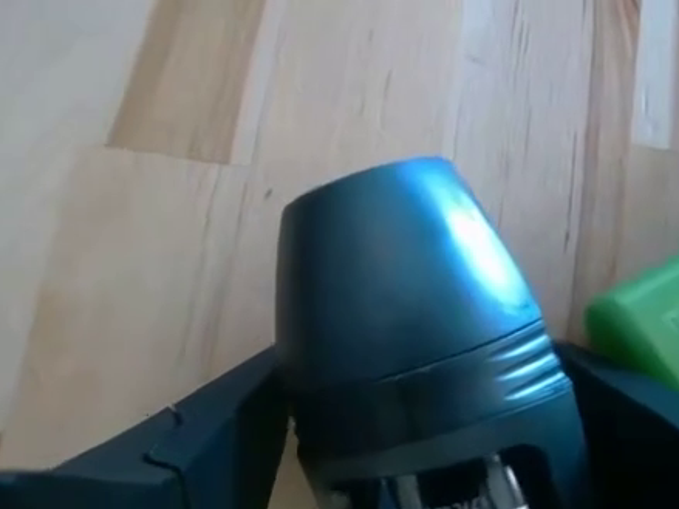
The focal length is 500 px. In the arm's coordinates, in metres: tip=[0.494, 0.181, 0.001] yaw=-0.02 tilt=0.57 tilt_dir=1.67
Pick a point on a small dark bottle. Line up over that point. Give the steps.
Small dark bottle: pixel (427, 382)
Spot straight below the gripper: (429, 357)
Gap right in the picture ~ -0.001 m
Gap up in the picture ~ -0.005 m
Picture right, in the arm's axes = (cos(yaw), sin(yaw)) = (cos(-0.02), sin(-0.02)) = (1.000, -0.020)
Picture up, in the arm's axes = (-sin(yaw), cos(yaw)) = (0.020, 1.000)
Move = gap right * picture right + gap up * picture up = -0.001 * (1.000, -0.020) + (-0.005) * (0.020, 1.000) = (-0.001, -0.005) m
New position = tip + move = (0.494, 0.181) + (-0.001, -0.005) = (0.493, 0.176) m
Length of the move = sqrt((-0.001)**2 + (-0.005)**2) = 0.005 m
Already lined up (within 0.02 m)? 0.005 < 0.02, so yes
